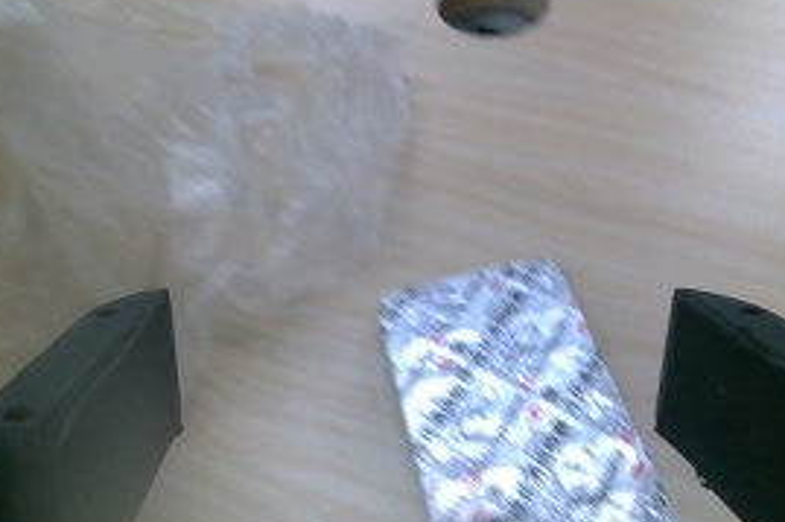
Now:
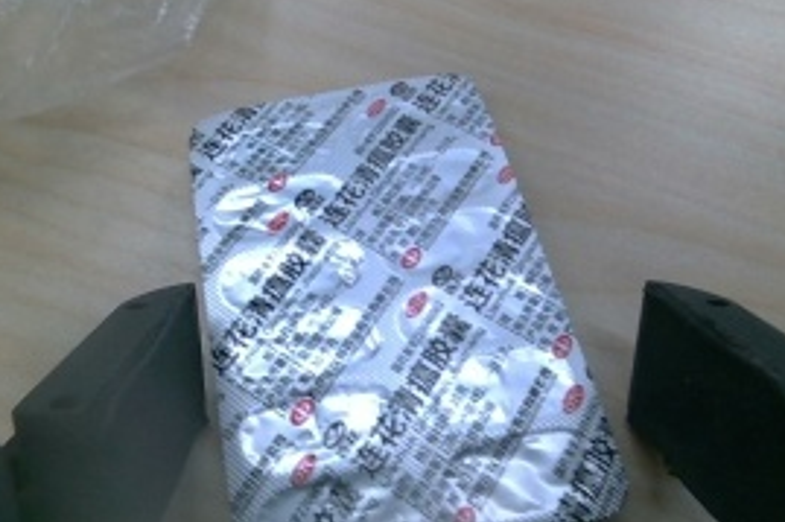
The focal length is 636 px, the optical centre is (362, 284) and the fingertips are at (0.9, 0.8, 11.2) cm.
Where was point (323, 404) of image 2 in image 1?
[484, 475]
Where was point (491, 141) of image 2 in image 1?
[571, 304]
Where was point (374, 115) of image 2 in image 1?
[494, 290]
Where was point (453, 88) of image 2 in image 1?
[543, 269]
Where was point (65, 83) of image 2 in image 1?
[300, 279]
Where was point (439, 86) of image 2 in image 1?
[533, 267]
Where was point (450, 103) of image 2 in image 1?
[542, 280]
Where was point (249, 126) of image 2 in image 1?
[415, 300]
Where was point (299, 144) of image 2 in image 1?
[449, 312]
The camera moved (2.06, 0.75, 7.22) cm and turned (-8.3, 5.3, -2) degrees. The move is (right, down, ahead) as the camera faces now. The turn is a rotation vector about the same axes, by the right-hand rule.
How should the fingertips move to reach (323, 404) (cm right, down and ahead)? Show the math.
In image 1: (484, 475)
Lens distortion: small
Without the rotation = (484, 475) rotated by (8.3, -5.3, 2) degrees = (416, 379)
Parallax in x = 416 - 323 = 93 px
Pixels from centre = 416 - 362 = 54 px
Depth = (focal length * move right - pixels from centre * move ahead) / parallax = (636 * 2.06 - 54 * 7.22) / 93 = (1310.16 - 389.88) / 93 = 920.28 / 93 = 9.9 cm
Right of the camera = (x - centre x) * depth / focal length = (323 - 362) * 9.9 / 636 = -0.6 cm
Down from the camera = (y - centre y) * depth / focal length = (404 - 284) * 9.9 / 636 = 1.9 cm
Offset = (right, down, depth) - fingertips = (-0.6, 1.9, 9.9) - (0.9, 0.8, 11.2) = (-1.5, 1.1, -1.3) cm
Between the fingers? yes
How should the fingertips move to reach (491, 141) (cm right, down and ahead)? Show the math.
In image 1: (571, 304)
Lens distortion: small
Without the rotation = (571, 304) rotated by (8.3, -5.3, 2) degrees = (509, 218)
Parallax in y = 218 - 141 = 77 px
Pixels from centre = 218 - 284 = -66 px
Depth = (focal length * move down - pixels from centre * move ahead) / parallax = (636 * 0.75 - (-66) * 7.22) / 77 = (477 - (-476.52)) / 77 = 953.52 / 77 = 12.4 cm
Right of the camera = (x - centre x) * depth / focal length = (491 - 362) * 12.4 / 636 = 2.5 cm
Down from the camera = (y - centre y) * depth / focal length = (141 - 284) * 12.4 / 636 = -2.8 cm
Offset = (right, down, depth) - fingertips = (2.5, -2.8, 12.4) - (0.9, 0.8, 11.2) = (1.6, -3.6, 1.2) cm
Between the fingers? no
